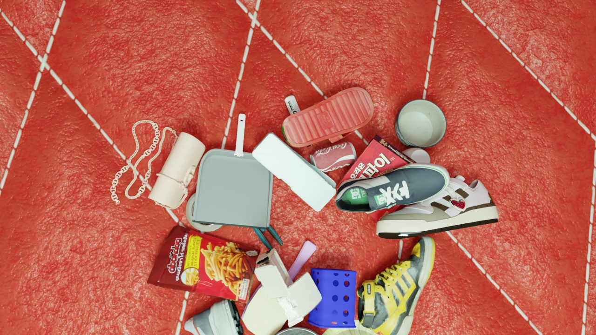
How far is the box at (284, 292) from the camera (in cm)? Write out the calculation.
Edge pixels: (262, 253), (307, 314)
True size parallel to the image plane ≈ 14.3 cm
Size in the image = √((307 - 262)² + (314 - 253)²) = 76 px
Focal length ≈ 430 px
Distance from the camera = focal length × true size / size in the image = 430 × 14.3 / 76 = 80.9 cm
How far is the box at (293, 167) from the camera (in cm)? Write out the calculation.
Edge pixels: (261, 141), (330, 200)
True size parallel to the image plane ≈ 19.7 cm
Size in the image = √((330 - 261)² + (200 - 141)²) = 91 px
Distance from the camera = focal length × true size / size in the image = 430 × 19.7 / 91 = 93.1 cm
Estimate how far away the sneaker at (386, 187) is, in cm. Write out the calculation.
Edge pixels: (335, 202), (449, 174)
True size parallel to the image plane ≈ 23.9 cm
Size in the image = √((449 - 335)² + (202 - 174)²) = 117 px
Distance from the camera = focal length × true size / size in the image = 430 × 23.9 / 117 = 87.8 cm
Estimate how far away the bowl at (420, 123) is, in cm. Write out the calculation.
Edge pixels: (395, 124), (446, 124)
True size parallel to the image plane ≈ 12.0 cm
Size in the image = 446 - 395 = 51 px
Distance from the camera = focal length × true size / size in the image = 430 × 12.0 / 51 = 101.2 cm
